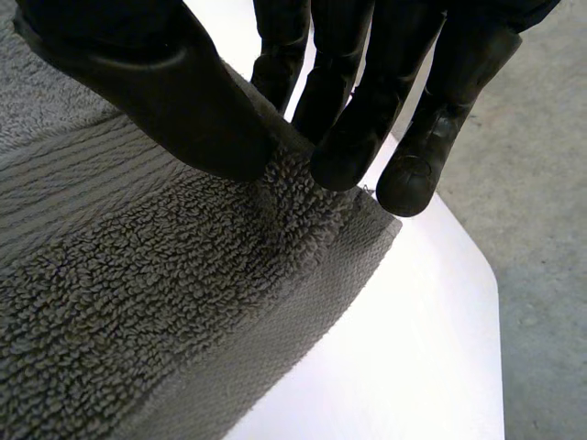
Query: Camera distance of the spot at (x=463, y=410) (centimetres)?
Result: 30.7 cm
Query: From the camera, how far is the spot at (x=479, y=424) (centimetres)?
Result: 31.5 cm
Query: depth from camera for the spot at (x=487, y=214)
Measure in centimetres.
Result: 57.8 cm
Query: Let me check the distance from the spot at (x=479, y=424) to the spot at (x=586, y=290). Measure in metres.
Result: 0.383 m
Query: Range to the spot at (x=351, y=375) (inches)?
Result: 9.1 in
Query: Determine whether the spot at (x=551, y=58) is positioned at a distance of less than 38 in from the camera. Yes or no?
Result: Yes
